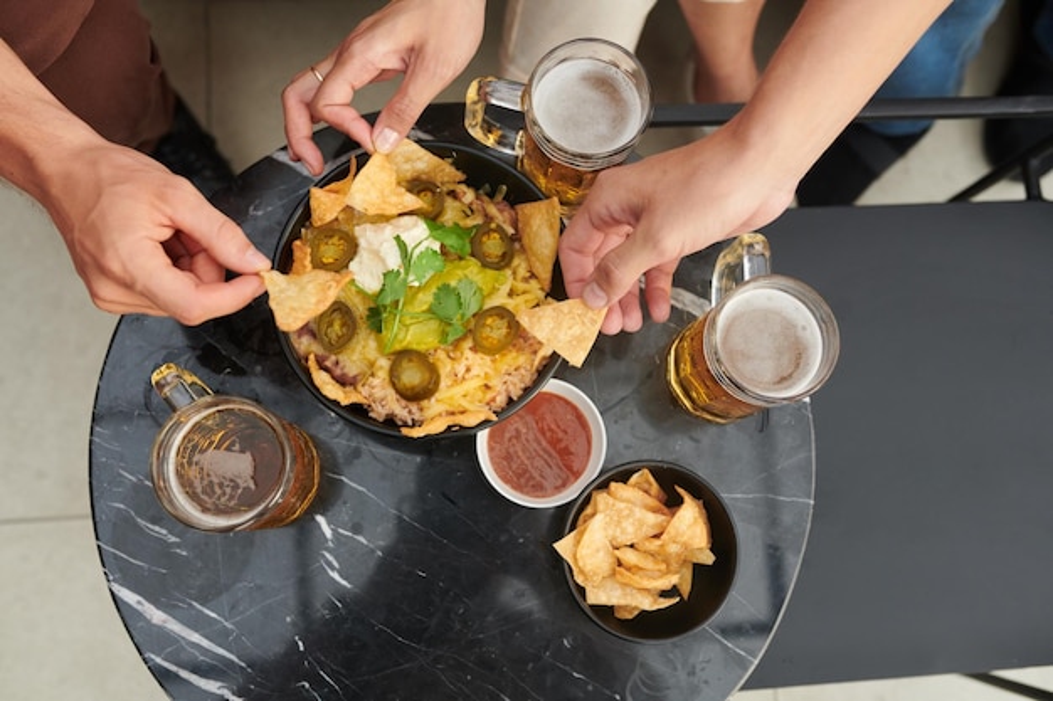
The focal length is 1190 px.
Ignore everything else; how wide is the white bowl of salsa near (x=545, y=448)? Use millimeters.
Answer:
about 104 mm
Ignore everything else; how wide is the white ceramic bowl near (x=589, y=466)? Use millimeters.
Answer:
about 102 mm
Ignore everything else; how wide is the beer mug near (x=752, y=340)? Use millimeters.
Answer:
about 130 mm
